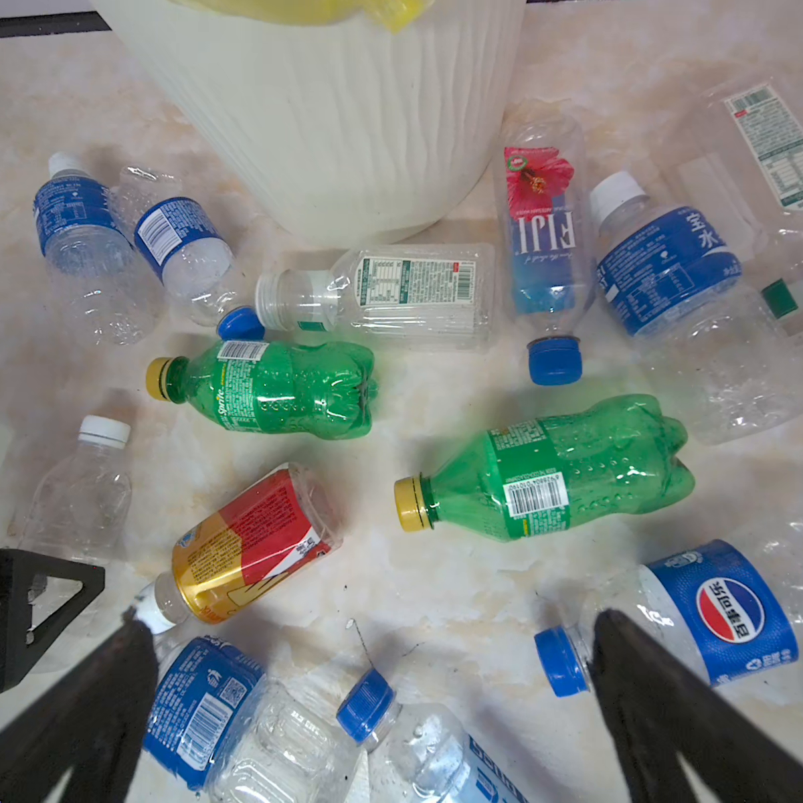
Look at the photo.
(1) Would a depth camera at this viewpoint give the white cap at (98,430) a lesser depth reading than the green bottle at (545,475)?
Solution: no
(2) If you traced a finger across the picture starting from its right side, would it hit the yellow cap at (411,503) after the white cap at (98,430)?
Solution: no
(3) Imagine walking toward the camera from a point far beyond both objects along its line of sight. Which would you reach second, the white cap at (98,430) or the Pepsi bottle at (749,603)?
Solution: the Pepsi bottle
(4) In the camera image, which one lacks the other on its left side: the yellow cap at (411,503) or the green bottle at (545,475)?
Solution: the yellow cap
(5) Seen from in front of a backlit sign showing this photo, does the white cap at (98,430) appear to the left or right of the Pepsi bottle at (749,603)?
Solution: left
(6) With only leftward moves allowed in the camera's view, which of the Pepsi bottle at (749,603) or the green bottle at (545,475) should be moved to close the gap between them?
Solution: the Pepsi bottle
